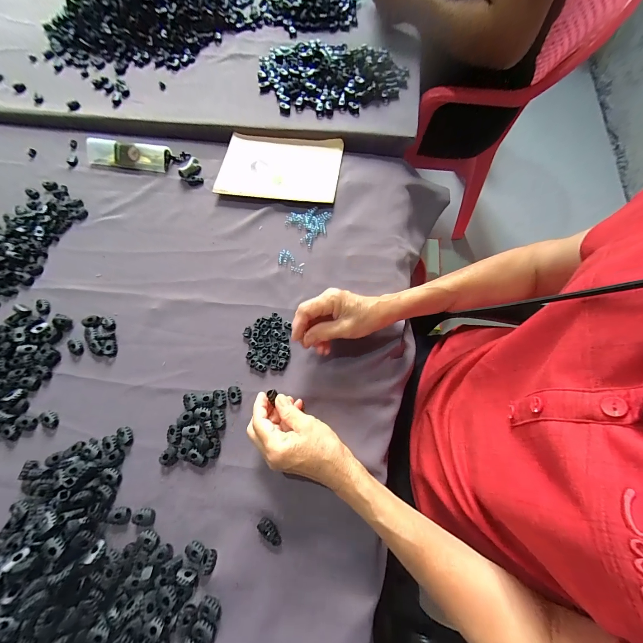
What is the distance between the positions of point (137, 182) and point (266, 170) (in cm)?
24.2

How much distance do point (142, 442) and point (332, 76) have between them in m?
0.694

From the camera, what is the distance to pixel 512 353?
28.1cm

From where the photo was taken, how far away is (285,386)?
0.378 m

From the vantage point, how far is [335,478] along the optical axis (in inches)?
11.32

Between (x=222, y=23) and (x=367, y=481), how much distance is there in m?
0.953

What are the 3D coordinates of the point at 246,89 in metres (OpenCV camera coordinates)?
(-0.151, -0.468, 0.576)

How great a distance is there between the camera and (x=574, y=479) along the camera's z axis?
0.179m

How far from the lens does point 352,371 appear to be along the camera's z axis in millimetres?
371

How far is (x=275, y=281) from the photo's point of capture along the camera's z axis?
0.441m

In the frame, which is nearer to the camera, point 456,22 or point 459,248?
point 456,22

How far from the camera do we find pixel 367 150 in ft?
1.738

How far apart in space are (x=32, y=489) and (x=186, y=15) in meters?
0.927

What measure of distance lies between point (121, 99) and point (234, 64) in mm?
244

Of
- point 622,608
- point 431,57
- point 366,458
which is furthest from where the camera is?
point 431,57

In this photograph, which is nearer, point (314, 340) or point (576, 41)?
point (314, 340)

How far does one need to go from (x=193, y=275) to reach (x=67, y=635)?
41.3cm

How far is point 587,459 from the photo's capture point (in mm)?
179

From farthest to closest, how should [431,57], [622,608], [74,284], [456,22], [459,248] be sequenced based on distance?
1. [459,248]
2. [431,57]
3. [456,22]
4. [74,284]
5. [622,608]

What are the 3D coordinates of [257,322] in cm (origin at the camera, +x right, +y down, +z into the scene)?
(-9.0, 0.0, 41.1)

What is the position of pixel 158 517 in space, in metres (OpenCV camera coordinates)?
(-0.188, 0.225, 0.335)

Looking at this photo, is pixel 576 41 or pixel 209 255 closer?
pixel 209 255

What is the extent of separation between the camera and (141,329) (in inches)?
16.56
